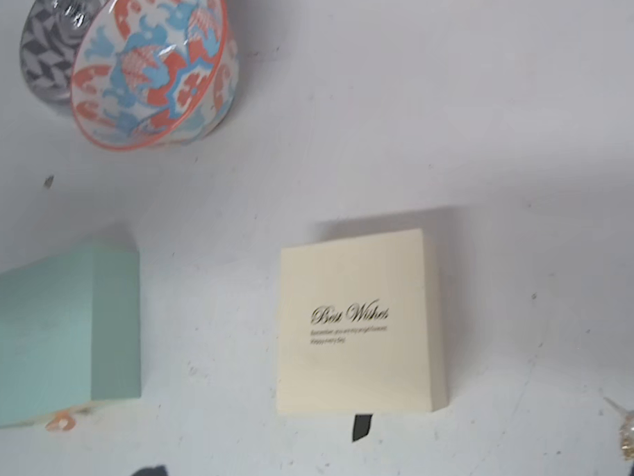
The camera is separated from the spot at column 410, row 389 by 8.1 in.
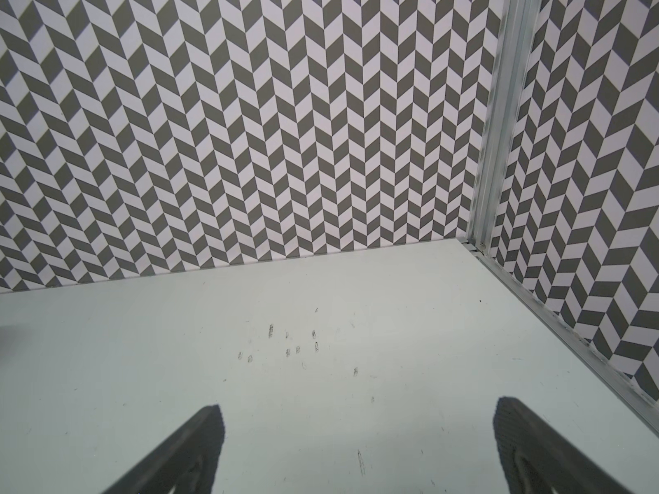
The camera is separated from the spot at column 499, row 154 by 16.8 in.
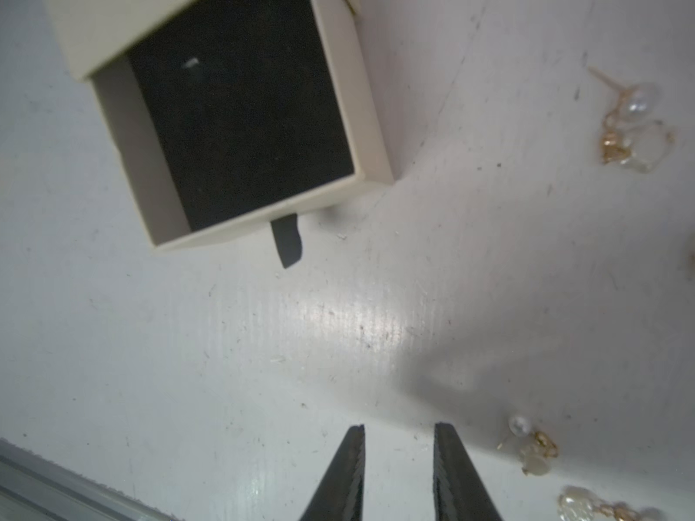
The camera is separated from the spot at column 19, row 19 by 5.4 in.
